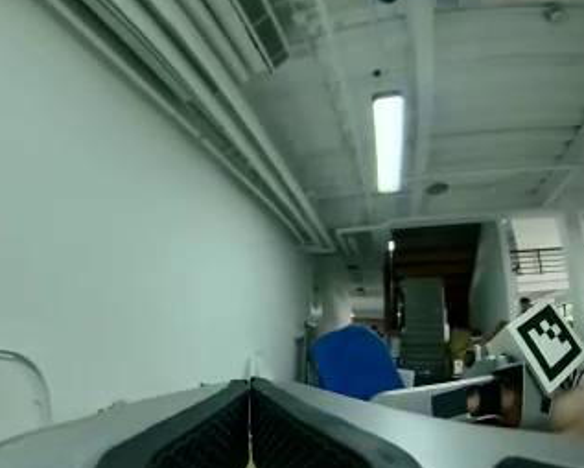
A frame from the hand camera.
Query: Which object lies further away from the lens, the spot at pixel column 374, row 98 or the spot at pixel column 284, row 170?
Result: the spot at pixel column 284, row 170
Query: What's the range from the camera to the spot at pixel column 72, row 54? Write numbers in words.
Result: three feet
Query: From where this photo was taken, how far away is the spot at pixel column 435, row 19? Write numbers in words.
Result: five feet
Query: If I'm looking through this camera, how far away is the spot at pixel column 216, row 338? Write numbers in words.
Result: six feet
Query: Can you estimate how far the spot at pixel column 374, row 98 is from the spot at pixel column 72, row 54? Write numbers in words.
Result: six feet
